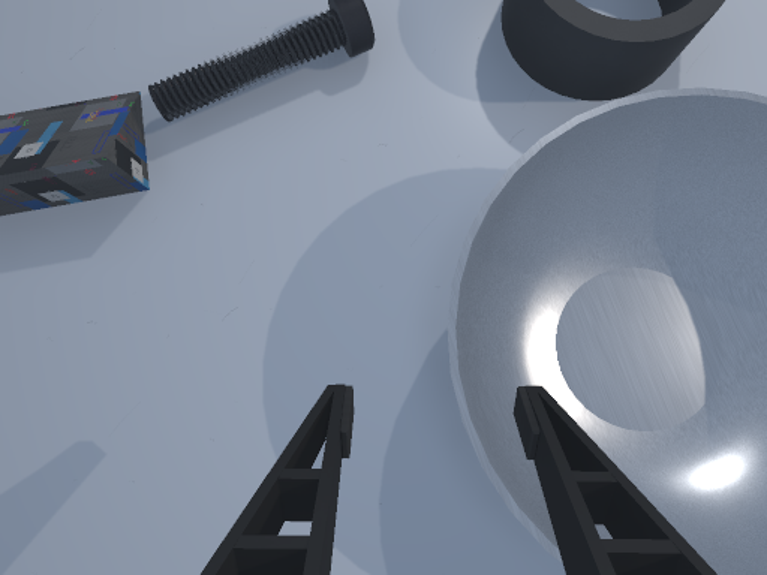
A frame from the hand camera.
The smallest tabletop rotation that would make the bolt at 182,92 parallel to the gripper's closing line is 25°.
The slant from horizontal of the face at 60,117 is 35°.
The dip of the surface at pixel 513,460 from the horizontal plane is 58°.
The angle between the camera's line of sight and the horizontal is 80°.
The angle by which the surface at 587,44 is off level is 90°.
